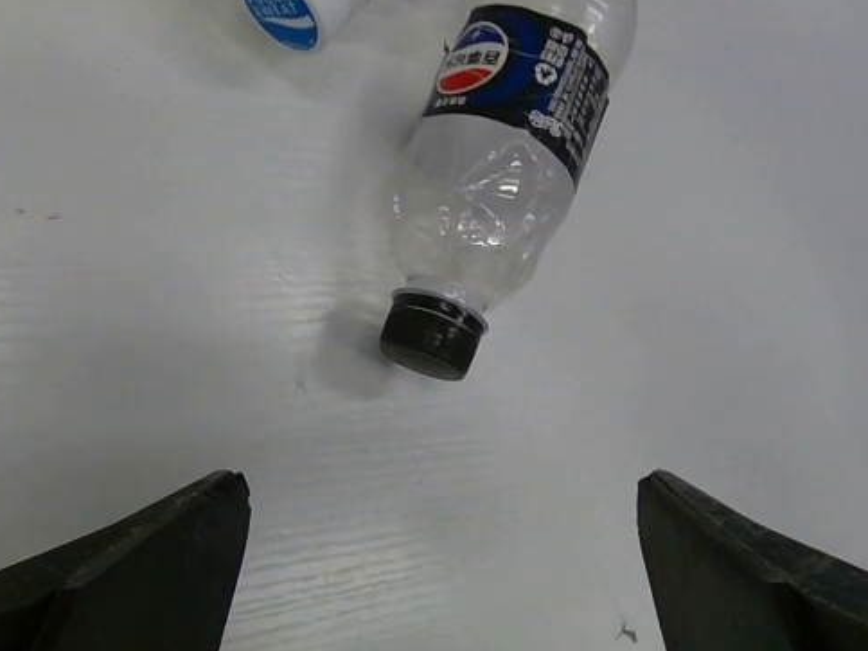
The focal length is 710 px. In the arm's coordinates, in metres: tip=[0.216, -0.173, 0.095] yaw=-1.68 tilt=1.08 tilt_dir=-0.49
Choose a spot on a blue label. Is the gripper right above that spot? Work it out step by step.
Blue label: at (275, 4)
Spot straight below the gripper: (292, 476)
Error right in the picture ≈ -0.019 m
Error up in the picture ≈ 0.131 m
Picture right, in the arm's axes = (cos(yaw), sin(yaw)) = (cos(-1.68), sin(-1.68)) = (-0.109, -0.994)
Picture up, in the arm's axes = (-sin(yaw), cos(yaw)) = (0.994, -0.109)
Move = error right × picture right + error up × picture up = -0.019 × (-0.109, -0.994) + 0.131 × (0.994, -0.109) = (0.132, 0.005) m
New position = tip + move = (0.216, -0.173) + (0.132, 0.005) = (0.348, -0.168) m
Distance to move = √(0.132² + 0.005²) = 0.132 m
Lined up (within 0.02 m)? 0.132 ≥ 0.02, so no
